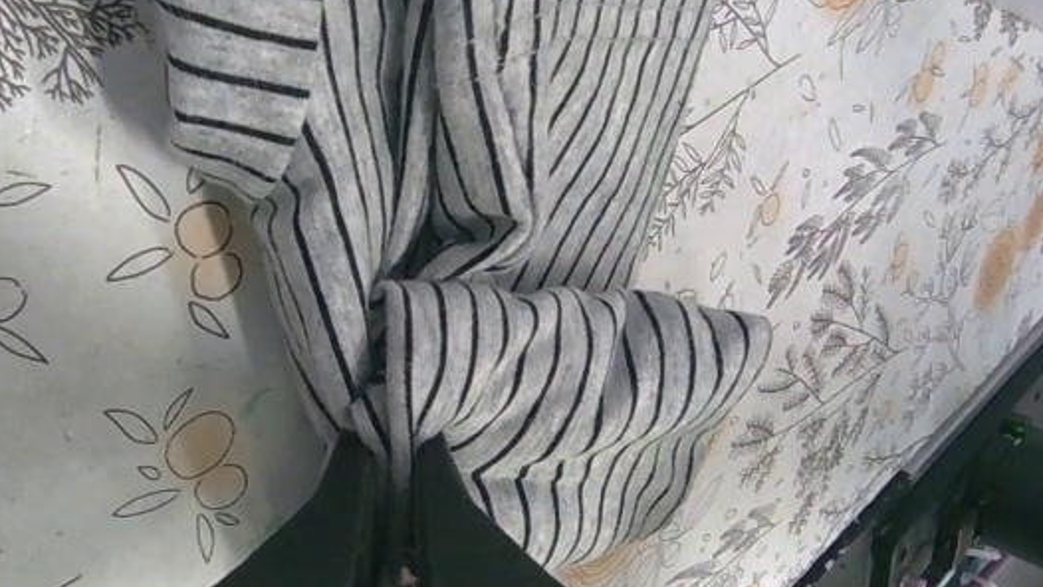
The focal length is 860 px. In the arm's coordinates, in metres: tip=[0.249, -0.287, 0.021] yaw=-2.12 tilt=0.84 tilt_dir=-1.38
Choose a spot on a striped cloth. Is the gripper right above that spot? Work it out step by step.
Striped cloth: at (435, 0)
Going straight down, the gripper lands at: (347, 409)
Offset right in the picture ≈ 0.006 m
Offset up in the picture ≈ 0.071 m
Picture right, in the arm's axes = (cos(yaw), sin(yaw)) = (cos(-2.12), sin(-2.12)) = (-0.522, -0.853)
Picture up, in the arm's axes = (-sin(yaw), cos(yaw)) = (0.853, -0.522)
Move = offset right · picture right + offset up · picture up = 0.006 · (-0.522, -0.853) + 0.071 · (0.853, -0.522) = (0.057, -0.042) m
Goal = tip + move = (0.249, -0.287) + (0.057, -0.042) = (0.306, -0.329) m
Distance to move = √(0.057² + (-0.042)²) = 0.071 m
Lined up (within 0.02 m)? 0.071 ≥ 0.02, so no
